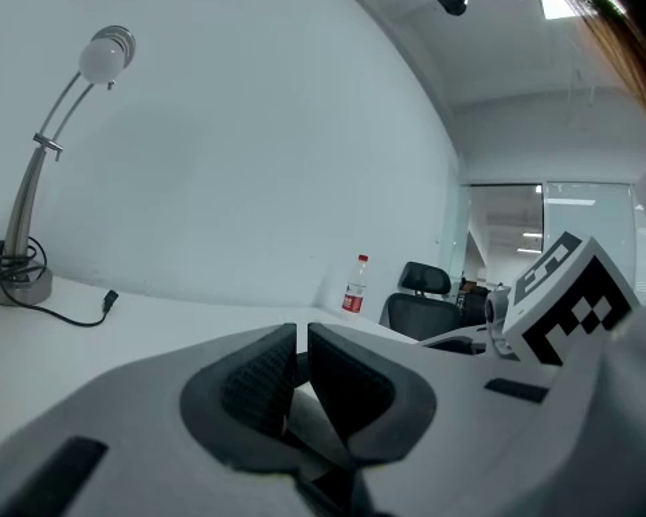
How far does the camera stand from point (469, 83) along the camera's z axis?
1710 millimetres

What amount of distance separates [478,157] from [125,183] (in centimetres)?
311.5

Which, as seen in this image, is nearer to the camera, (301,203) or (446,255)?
(301,203)

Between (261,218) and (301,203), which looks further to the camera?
(301,203)

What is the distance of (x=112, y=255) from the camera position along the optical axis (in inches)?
12.21

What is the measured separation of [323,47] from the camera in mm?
550

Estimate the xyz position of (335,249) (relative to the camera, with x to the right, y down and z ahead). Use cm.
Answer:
(4.6, -3.5, 76.6)

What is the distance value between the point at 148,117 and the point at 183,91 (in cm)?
11.1

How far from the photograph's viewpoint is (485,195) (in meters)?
3.156

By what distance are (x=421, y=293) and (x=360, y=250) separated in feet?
2.349

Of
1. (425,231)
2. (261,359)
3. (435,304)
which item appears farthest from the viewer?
(425,231)

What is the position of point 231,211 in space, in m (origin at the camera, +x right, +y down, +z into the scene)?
(-0.236, -0.118, 0.481)

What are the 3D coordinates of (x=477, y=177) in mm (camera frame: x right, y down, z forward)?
(1884, -891, 2031)

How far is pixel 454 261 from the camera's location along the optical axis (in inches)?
77.43

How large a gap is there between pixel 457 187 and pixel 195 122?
234.9 cm

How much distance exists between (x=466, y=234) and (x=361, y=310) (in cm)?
193.6

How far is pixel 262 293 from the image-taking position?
1.944 feet

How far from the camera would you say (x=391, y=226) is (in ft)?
3.359

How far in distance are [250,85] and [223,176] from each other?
0.292 meters

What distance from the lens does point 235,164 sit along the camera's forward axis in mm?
459

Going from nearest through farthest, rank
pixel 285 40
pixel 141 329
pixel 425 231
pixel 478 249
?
pixel 141 329
pixel 285 40
pixel 425 231
pixel 478 249

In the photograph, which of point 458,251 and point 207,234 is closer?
point 207,234

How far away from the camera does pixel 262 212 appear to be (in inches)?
21.30
